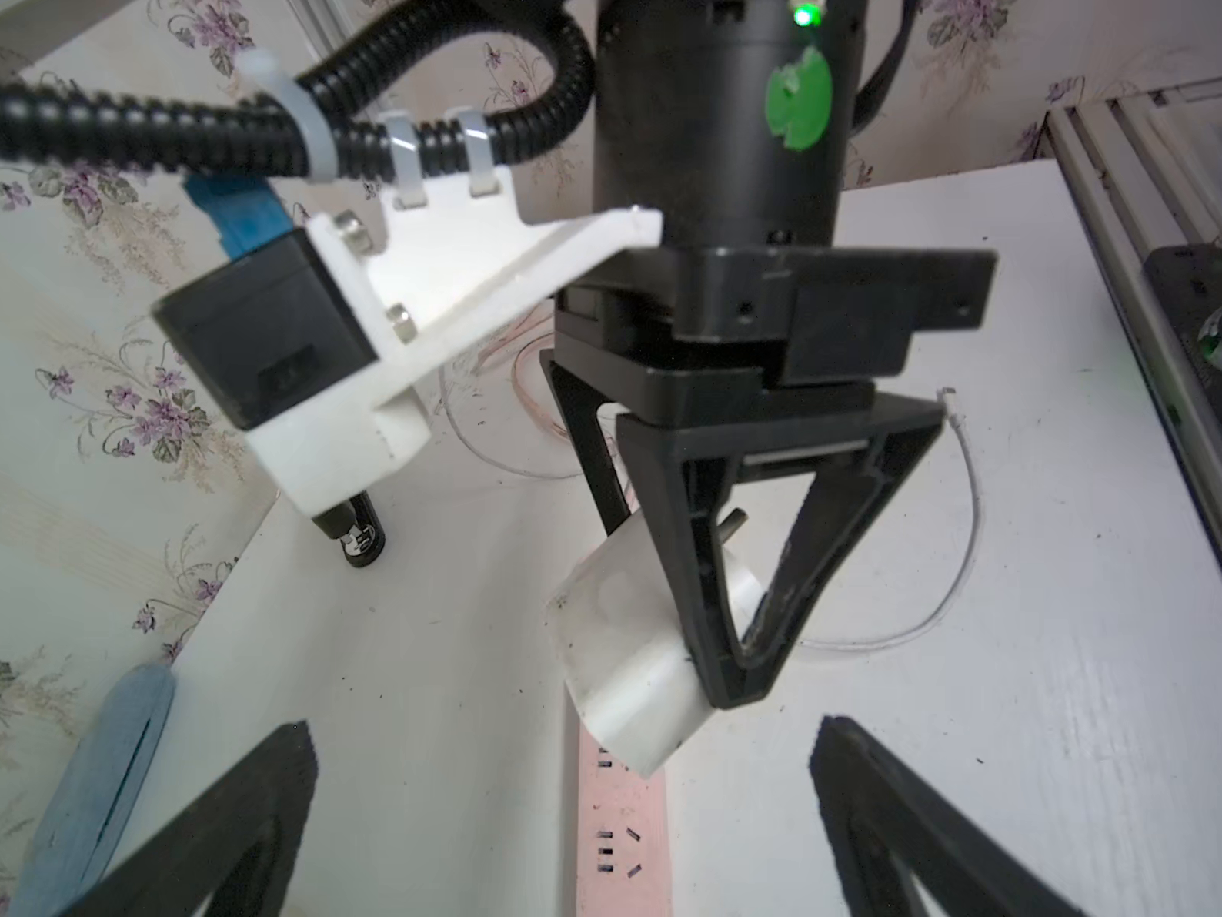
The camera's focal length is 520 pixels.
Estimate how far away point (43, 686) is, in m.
0.409
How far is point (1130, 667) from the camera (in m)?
0.256
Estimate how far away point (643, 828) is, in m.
0.259
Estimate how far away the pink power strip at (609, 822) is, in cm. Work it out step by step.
Real size ≈ 4.6 cm
Endpoints: (577, 822), (666, 822)
Apparent size = 666 − 577 = 89 px
Distance = focal length × real size / apparent size = 520 × 4.6 / 89 = 26.9 cm
